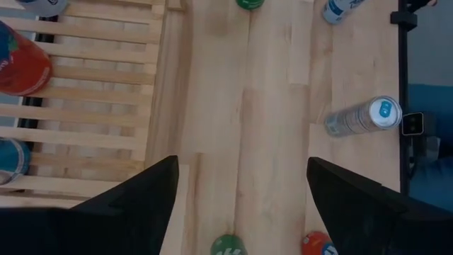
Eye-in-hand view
Query: Leaving out the nearer of the green can at (228, 244) and the blue can at (15, 151) to the camera, is the blue can at (15, 151) the one left?
Result: no
Query: A gripper starting at the camera moves straight at a fixed speed. Which of the green can at (228, 244) or the blue can at (15, 151) takes less time to reach?
Result: the blue can
Query: Turn the picture upside down. Is the blue can at (15, 151) now to the right or left of the green can at (228, 244)?
Result: right
Query: Moving the center of a region of interest from the blue-and-silver can at (373, 116) over to the blue can at (15, 151), is the horizontal move to the right or left?
Result: left
Query: With respect to the red can at (25, 64), does a leftward slide of the gripper in the camera image move it toward it or away from it?
Result: toward it
Query: If the photo is trimmed a little at a time from the bottom, which of the green can at (228, 244) or the blue-and-silver can at (373, 116) gets cut off first?
Result: the green can
